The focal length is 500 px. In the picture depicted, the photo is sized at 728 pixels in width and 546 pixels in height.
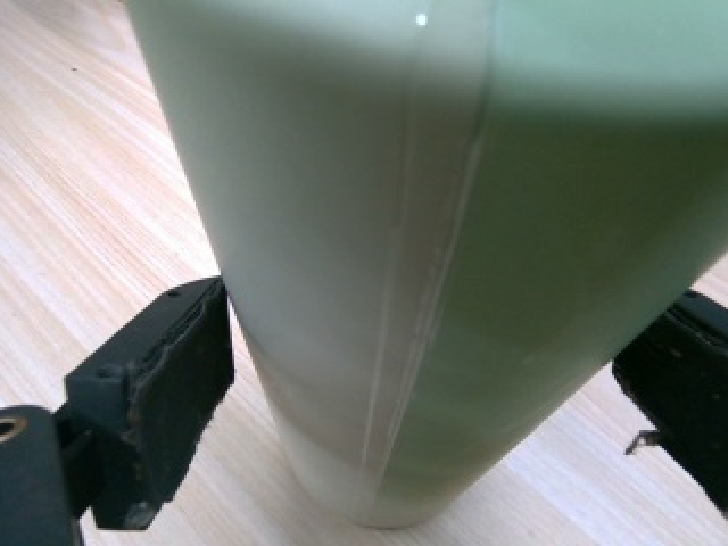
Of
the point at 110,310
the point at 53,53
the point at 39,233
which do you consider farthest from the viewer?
the point at 53,53

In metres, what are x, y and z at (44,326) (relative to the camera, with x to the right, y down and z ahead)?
(-0.135, 0.023, 0.213)

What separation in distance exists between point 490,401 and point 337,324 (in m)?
0.026

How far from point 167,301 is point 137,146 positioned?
0.732 ft

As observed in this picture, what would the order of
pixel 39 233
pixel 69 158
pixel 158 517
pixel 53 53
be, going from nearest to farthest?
pixel 158 517
pixel 39 233
pixel 69 158
pixel 53 53

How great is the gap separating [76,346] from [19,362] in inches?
0.84

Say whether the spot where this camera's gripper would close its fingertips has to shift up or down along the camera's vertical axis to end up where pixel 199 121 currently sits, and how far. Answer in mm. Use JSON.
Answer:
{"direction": "up", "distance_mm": 21}

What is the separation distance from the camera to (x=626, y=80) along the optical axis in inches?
1.30

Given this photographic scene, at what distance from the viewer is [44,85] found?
0.996 feet

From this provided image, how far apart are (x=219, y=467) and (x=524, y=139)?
0.597 feet

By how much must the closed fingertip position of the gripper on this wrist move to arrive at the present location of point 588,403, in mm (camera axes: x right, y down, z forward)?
(82, 49, 92)

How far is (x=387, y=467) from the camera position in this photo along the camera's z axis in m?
0.094

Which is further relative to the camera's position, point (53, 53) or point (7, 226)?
point (53, 53)

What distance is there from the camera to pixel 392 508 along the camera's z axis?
5.44 inches

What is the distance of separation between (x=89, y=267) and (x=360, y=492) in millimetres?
173

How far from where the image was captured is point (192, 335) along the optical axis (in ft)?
0.264

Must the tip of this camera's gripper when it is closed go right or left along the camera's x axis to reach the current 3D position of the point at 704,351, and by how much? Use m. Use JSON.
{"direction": "right", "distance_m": 0.038}

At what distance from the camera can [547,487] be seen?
18.5cm

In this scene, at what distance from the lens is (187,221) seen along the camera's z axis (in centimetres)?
24.9

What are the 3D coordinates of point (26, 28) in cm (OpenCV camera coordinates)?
(-22.6, -16.4, 33.7)

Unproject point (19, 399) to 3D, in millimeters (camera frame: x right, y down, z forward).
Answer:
(-133, 49, 195)

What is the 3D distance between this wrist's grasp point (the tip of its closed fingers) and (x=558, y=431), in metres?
0.122

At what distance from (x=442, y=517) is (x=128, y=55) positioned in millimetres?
328

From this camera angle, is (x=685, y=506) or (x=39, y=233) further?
(x=39, y=233)

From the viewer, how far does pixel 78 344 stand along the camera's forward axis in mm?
209

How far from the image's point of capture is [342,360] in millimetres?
67

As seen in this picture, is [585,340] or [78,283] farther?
[78,283]
